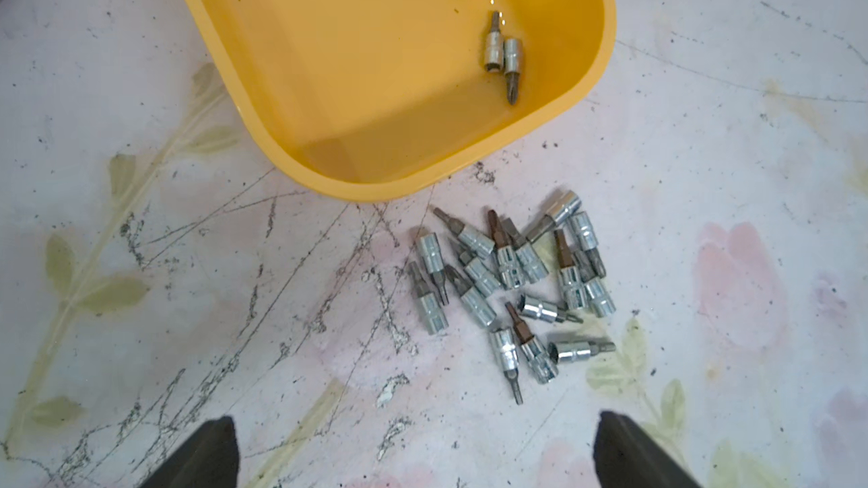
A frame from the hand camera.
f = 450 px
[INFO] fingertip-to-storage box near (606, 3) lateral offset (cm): right 8
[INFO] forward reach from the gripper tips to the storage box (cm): 14
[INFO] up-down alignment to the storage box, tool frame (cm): up 7
